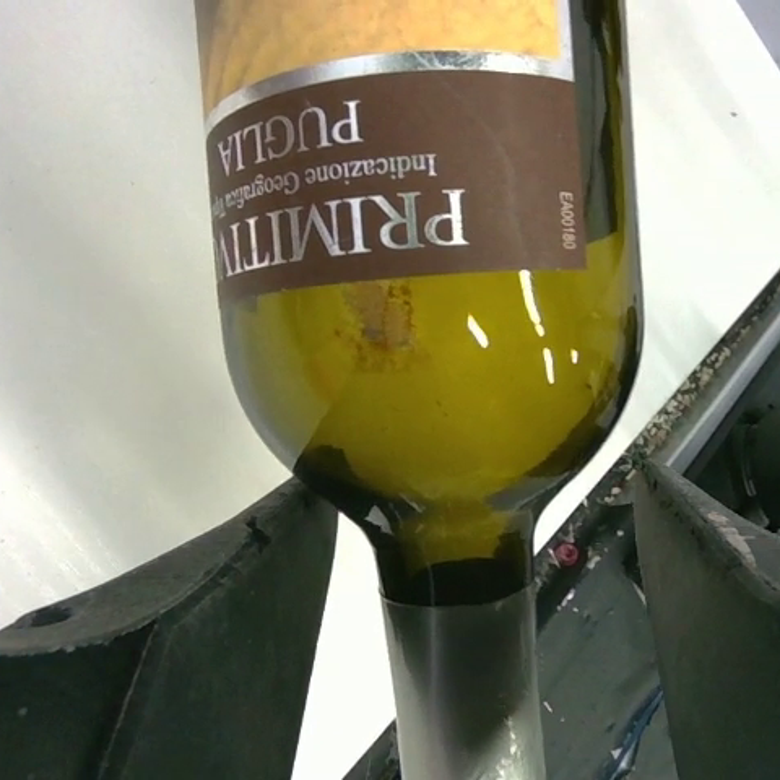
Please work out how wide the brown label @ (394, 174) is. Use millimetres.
26 millimetres or so.

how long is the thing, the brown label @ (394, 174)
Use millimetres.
55 millimetres, roughly.

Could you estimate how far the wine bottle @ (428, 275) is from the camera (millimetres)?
About 94 millimetres.

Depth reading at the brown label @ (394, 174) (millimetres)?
93 millimetres, roughly.

